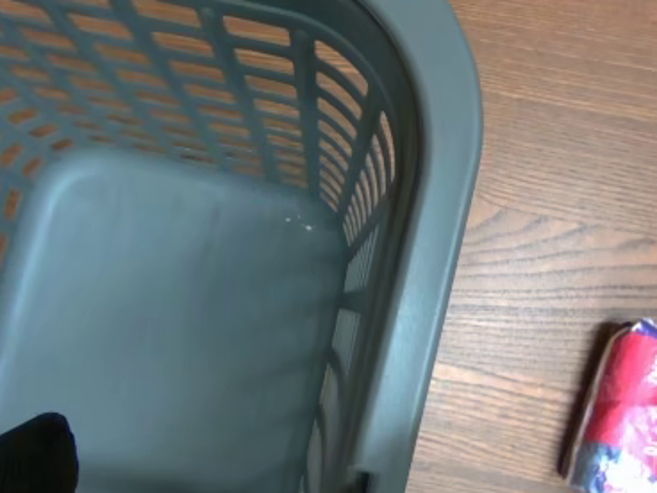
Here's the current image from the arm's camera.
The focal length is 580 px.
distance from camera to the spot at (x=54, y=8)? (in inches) 9.0 in
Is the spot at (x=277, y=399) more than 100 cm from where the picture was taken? nope
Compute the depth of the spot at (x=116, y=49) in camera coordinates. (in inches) 10.3 in
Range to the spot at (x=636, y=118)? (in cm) 43.3 cm
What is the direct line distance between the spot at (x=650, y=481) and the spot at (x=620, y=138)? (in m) 0.247 m
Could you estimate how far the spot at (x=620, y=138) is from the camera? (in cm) 43.3 cm
